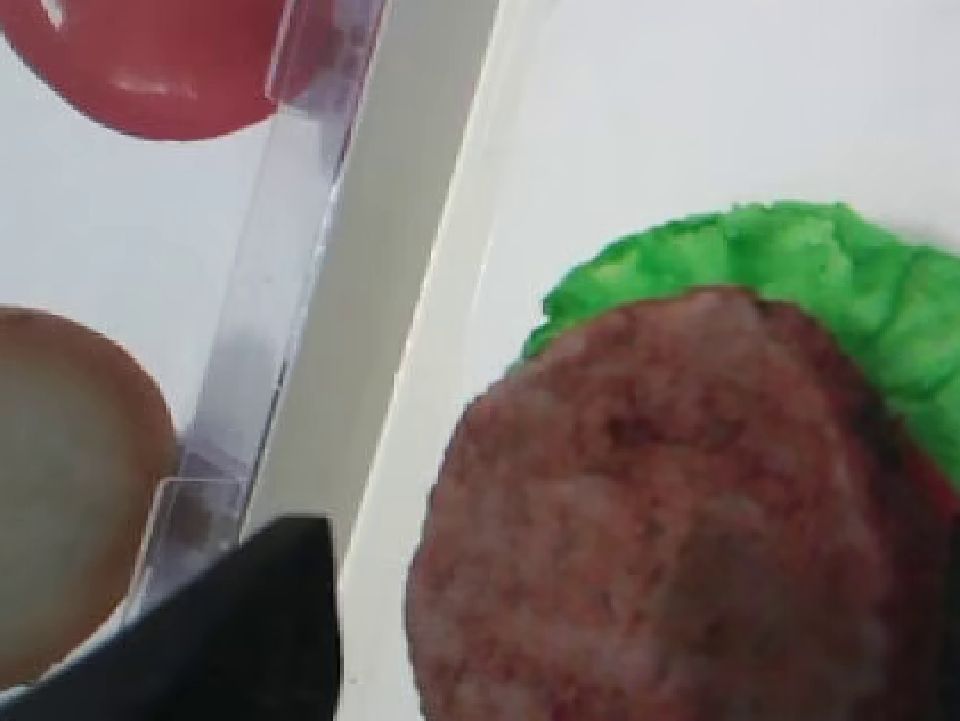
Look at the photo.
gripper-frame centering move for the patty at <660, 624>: Right: 0.003 m and down: 0.024 m.
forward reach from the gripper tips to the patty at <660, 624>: 0.028 m.
